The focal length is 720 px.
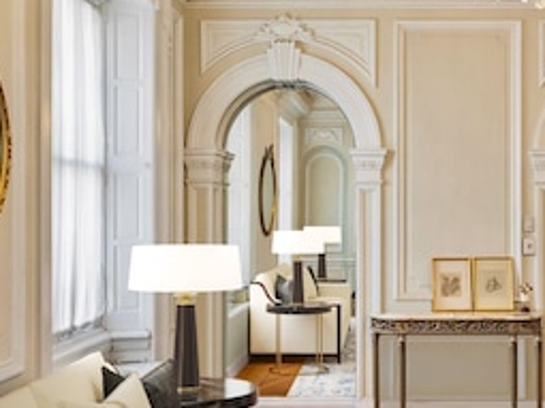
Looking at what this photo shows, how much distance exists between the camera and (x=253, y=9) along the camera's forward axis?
508 centimetres

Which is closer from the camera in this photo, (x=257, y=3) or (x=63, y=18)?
(x=63, y=18)

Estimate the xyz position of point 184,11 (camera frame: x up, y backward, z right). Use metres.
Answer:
(1.31, -5.11, -0.57)

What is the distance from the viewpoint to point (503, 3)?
15.6 feet

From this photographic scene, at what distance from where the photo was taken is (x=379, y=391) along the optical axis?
482cm

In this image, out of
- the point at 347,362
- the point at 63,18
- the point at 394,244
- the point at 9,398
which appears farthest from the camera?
the point at 347,362

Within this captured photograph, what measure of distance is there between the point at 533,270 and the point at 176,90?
8.76ft

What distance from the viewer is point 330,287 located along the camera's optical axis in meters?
7.45

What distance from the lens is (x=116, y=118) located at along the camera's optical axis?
461cm

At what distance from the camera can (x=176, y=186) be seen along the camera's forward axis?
4.89 m

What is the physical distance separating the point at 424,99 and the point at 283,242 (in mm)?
2821

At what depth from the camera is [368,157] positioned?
16.0ft

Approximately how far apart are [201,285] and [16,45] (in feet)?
4.06

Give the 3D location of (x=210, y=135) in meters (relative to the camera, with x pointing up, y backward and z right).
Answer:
(0.47, -5.10, -0.40)

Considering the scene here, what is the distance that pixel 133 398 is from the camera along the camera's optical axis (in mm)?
2727

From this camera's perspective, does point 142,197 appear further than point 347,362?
No

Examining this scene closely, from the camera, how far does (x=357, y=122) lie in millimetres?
4940

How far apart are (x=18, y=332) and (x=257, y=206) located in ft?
15.9

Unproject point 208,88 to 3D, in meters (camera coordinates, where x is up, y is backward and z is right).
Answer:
(0.79, -5.10, -0.41)

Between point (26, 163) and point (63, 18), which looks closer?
point (26, 163)

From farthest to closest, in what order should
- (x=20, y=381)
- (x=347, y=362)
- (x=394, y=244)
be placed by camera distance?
1. (x=347, y=362)
2. (x=394, y=244)
3. (x=20, y=381)

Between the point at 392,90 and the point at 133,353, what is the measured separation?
2.36 m

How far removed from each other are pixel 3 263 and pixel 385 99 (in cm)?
290
